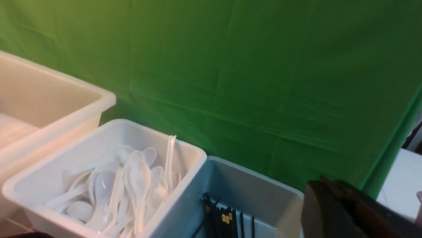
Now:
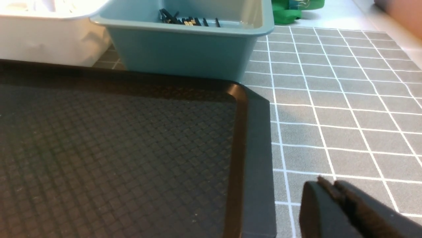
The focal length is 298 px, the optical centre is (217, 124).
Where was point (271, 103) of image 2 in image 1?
out of view
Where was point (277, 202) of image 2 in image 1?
out of view
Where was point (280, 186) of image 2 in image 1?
out of view
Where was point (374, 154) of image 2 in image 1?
out of view
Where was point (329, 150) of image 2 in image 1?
out of view
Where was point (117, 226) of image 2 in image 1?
out of view
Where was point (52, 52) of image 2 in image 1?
out of view
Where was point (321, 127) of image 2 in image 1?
out of view
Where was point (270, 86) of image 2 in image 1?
out of view
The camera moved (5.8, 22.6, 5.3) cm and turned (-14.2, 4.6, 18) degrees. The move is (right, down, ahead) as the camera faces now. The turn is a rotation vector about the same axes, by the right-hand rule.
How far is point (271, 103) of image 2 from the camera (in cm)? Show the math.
Match in image 1: out of view, so can't triangulate
Estimated depth: about 41.2 cm
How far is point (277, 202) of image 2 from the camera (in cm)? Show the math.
Match in image 1: out of view, so can't triangulate
Estimated depth: about 28.5 cm
